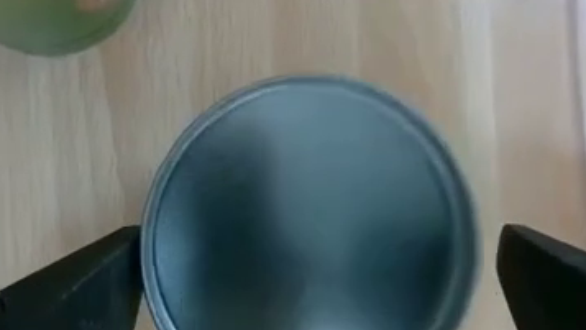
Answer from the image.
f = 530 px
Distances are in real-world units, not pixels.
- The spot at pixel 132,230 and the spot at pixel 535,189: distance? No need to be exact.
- About 9 in
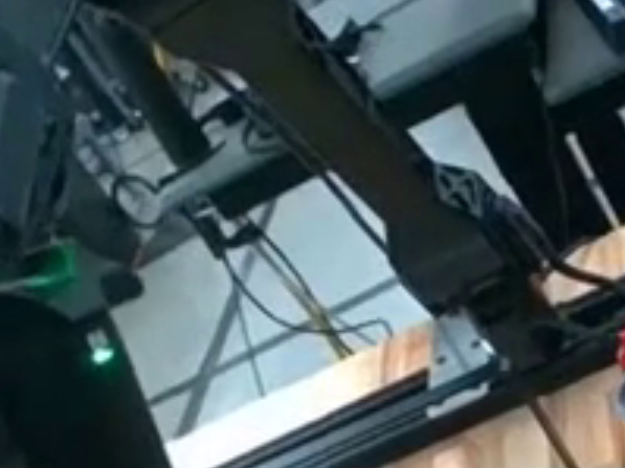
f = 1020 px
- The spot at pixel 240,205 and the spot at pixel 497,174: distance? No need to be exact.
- About 12 in
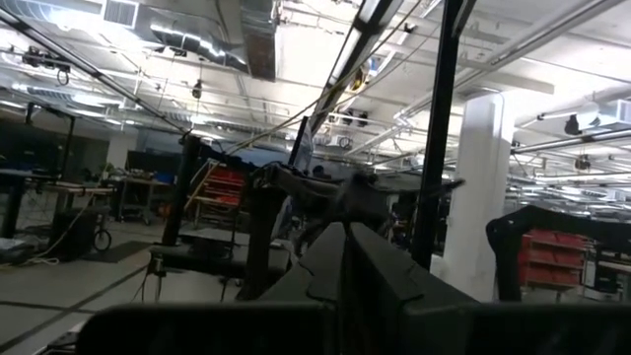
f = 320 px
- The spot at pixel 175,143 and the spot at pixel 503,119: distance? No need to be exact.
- About 200 in
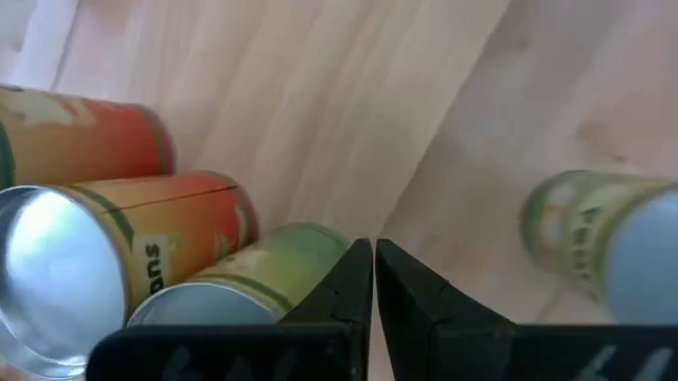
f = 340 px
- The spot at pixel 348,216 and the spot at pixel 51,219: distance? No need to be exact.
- About 5 in
